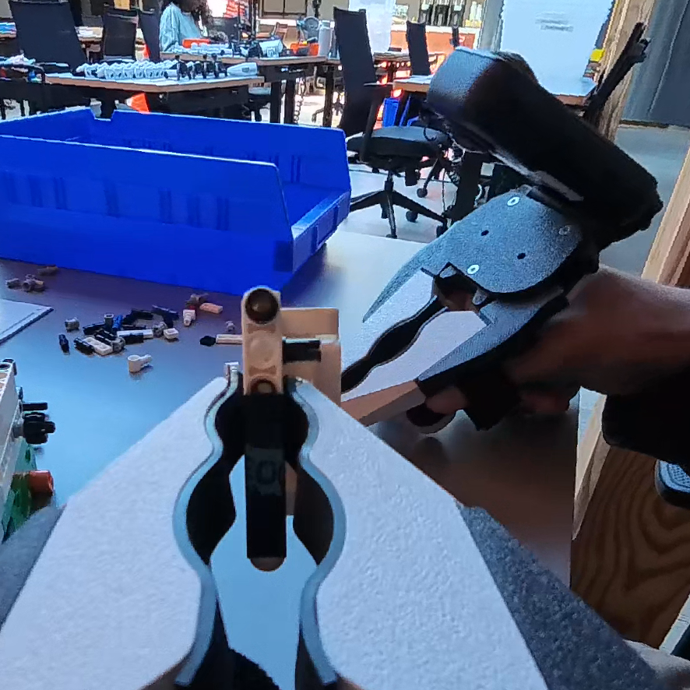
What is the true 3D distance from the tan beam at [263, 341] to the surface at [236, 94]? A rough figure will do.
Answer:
415 centimetres
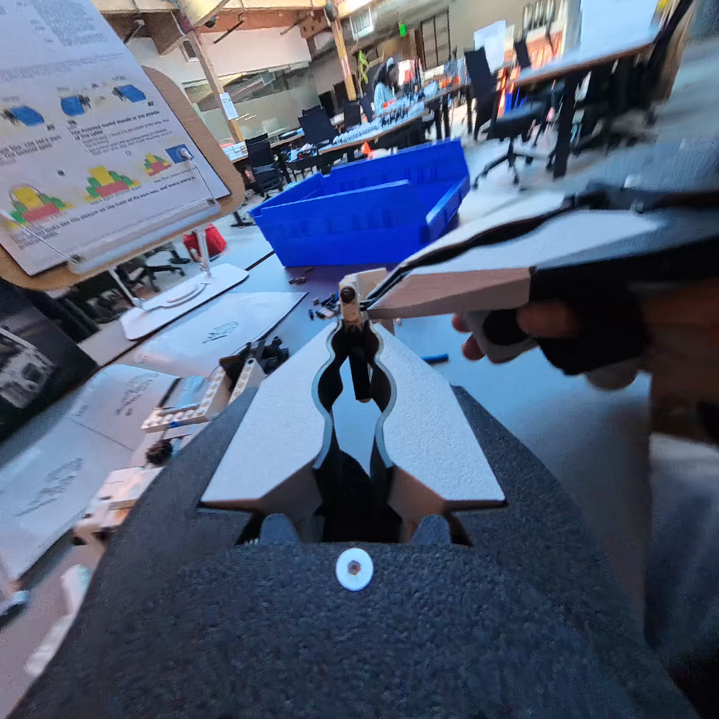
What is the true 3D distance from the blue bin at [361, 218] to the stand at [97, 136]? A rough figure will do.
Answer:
39 centimetres
